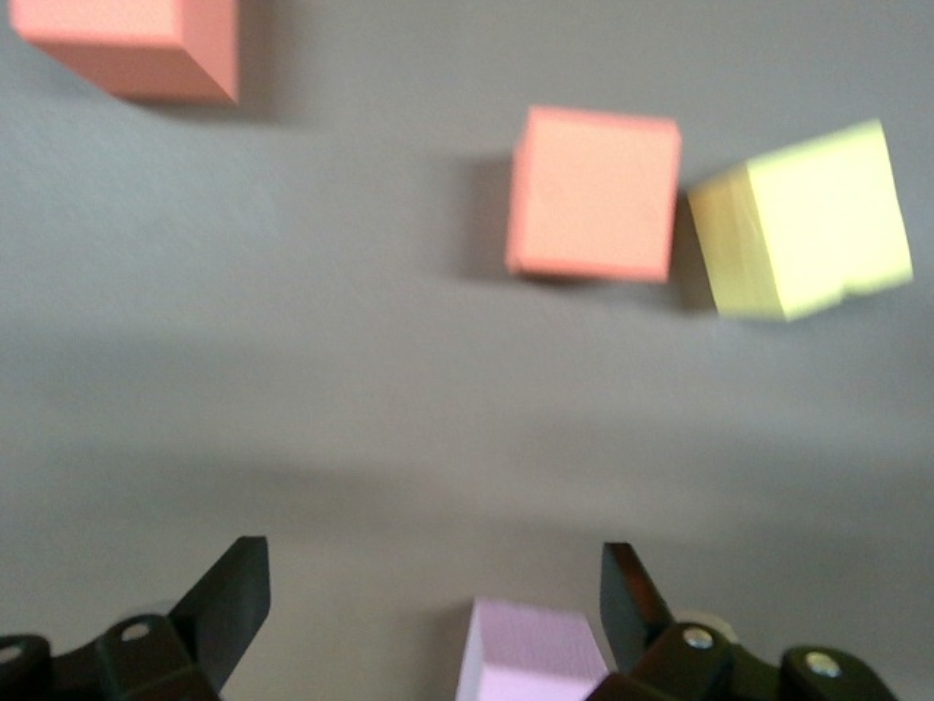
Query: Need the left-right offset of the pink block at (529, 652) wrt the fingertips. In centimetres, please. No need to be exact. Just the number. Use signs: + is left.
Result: -4
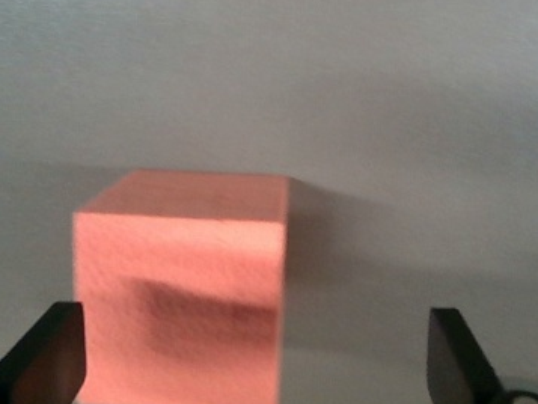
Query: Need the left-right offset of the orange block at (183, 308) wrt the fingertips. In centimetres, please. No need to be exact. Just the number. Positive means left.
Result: 2
